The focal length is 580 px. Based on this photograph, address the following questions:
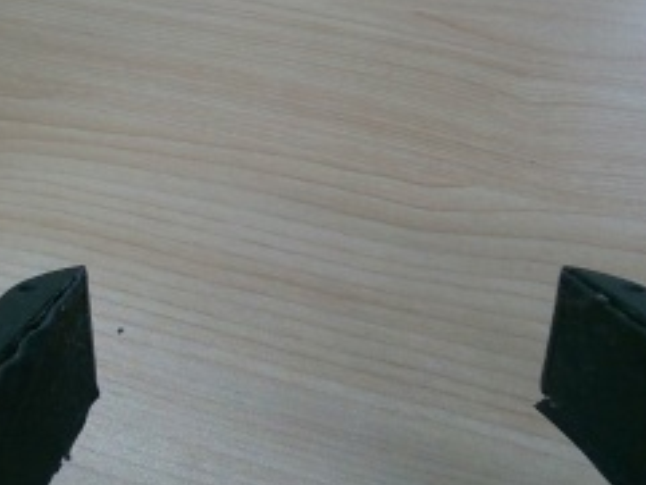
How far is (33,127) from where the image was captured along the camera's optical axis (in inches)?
8.00

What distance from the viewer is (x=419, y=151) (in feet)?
0.643

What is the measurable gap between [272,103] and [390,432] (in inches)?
4.96

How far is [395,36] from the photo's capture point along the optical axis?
238 mm

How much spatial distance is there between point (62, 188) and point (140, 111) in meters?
0.043

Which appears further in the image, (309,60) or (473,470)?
(309,60)

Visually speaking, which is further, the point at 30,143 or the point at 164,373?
the point at 30,143

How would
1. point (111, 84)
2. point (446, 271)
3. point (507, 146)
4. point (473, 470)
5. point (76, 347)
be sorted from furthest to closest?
1. point (111, 84)
2. point (507, 146)
3. point (446, 271)
4. point (473, 470)
5. point (76, 347)

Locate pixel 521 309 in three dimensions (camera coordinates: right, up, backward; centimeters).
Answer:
(5.2, -1.8, -15.9)

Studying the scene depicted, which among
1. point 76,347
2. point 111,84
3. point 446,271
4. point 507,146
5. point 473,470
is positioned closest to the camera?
point 76,347

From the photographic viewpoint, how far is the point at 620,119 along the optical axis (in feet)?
0.680

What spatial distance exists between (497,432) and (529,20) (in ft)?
0.582

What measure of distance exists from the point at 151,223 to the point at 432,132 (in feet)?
0.323

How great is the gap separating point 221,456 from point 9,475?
2.81 inches

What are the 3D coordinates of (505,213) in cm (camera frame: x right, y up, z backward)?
(5.4, 0.9, -18.0)

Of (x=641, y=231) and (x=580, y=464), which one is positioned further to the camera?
(x=641, y=231)

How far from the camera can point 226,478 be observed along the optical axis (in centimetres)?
12.8

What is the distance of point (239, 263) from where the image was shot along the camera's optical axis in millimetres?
166

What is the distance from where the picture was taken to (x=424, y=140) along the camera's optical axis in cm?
20.0

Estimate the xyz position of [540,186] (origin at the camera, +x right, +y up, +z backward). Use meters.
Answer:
(0.066, 0.017, -0.187)

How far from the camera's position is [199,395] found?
141mm

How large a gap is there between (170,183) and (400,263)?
0.078 metres

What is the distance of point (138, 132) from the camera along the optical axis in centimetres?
20.2
